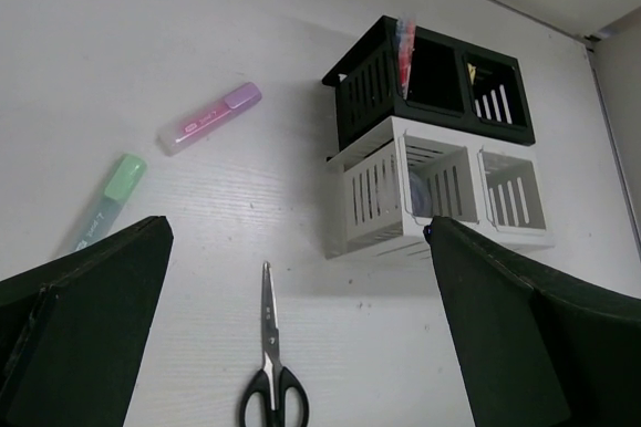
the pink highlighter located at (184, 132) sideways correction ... Left: 11.8 cm
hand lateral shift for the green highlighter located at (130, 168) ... Left: 15.4 cm
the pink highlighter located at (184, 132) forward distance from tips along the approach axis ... 21.0 cm
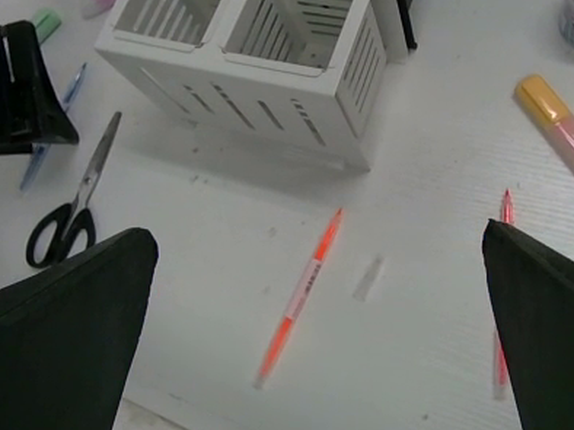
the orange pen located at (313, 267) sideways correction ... Left: 1.3 cm
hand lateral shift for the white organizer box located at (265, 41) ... Left: 4.7 cm
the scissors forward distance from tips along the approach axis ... 21.2 cm
